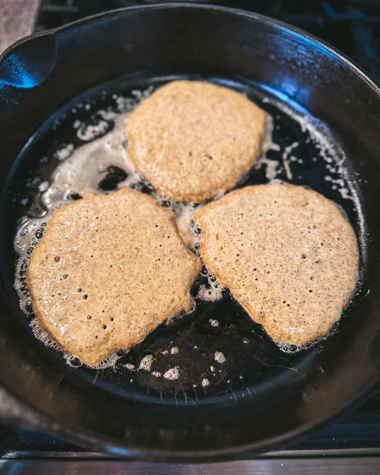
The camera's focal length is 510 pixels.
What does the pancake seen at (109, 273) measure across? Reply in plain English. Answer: Best guess: 10.8 cm.
